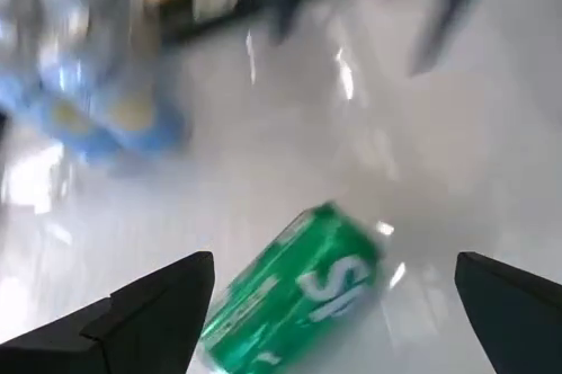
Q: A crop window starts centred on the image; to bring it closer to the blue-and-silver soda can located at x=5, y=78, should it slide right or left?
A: left
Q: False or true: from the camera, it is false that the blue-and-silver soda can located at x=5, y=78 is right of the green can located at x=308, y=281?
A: true
